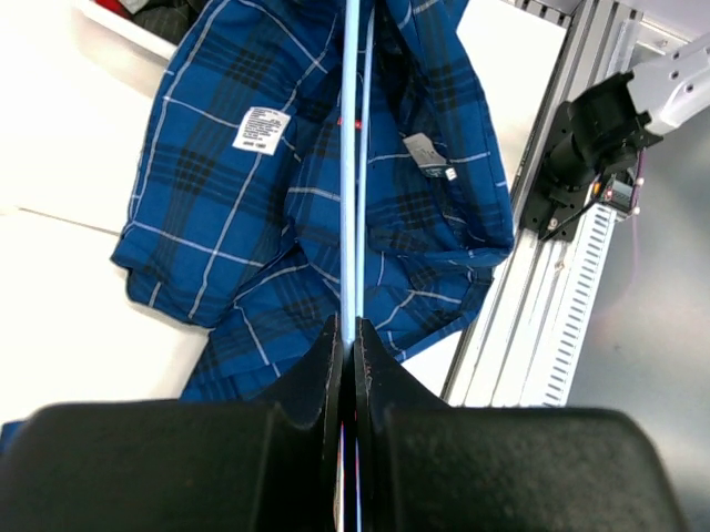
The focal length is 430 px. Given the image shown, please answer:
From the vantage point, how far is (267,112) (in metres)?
0.43

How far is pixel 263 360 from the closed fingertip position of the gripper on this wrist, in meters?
0.30

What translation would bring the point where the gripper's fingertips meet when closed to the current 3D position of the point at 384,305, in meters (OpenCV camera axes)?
(0.032, 0.020, 0.329)

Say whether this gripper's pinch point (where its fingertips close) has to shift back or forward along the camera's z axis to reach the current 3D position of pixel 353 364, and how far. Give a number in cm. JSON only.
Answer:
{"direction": "back", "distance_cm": 4.7}

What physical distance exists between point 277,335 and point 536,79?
50.0 cm

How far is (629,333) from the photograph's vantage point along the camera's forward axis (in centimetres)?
52.8

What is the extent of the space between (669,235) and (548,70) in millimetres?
280

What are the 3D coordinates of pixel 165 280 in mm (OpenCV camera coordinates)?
(-177, 10, 399)

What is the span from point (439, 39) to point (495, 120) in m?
0.29

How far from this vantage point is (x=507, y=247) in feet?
1.41

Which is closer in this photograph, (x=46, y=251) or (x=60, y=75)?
(x=46, y=251)

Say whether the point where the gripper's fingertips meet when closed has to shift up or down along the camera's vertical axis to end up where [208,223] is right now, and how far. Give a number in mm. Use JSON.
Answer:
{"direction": "up", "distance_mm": 63}

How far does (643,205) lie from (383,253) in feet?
1.23

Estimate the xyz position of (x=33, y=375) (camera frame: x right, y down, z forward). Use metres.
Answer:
(-0.337, 0.110, 0.446)

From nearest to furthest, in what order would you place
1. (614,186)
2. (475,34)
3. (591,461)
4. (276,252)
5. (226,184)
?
1. (591,461)
2. (226,184)
3. (276,252)
4. (614,186)
5. (475,34)

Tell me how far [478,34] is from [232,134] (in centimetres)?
40.7

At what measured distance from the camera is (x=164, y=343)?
46.7cm

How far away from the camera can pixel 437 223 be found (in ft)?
1.47

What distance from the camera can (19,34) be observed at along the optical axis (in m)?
0.54

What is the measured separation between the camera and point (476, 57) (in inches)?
23.69

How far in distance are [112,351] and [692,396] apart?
67.3 centimetres

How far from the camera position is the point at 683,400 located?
1.686ft

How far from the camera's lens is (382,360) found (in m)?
0.10

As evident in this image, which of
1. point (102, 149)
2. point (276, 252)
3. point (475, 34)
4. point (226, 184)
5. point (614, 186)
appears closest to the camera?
point (226, 184)

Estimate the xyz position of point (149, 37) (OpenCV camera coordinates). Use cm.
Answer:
(-21.2, -23.9, 43.7)

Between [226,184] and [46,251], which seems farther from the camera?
[46,251]

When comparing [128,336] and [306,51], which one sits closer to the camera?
[306,51]
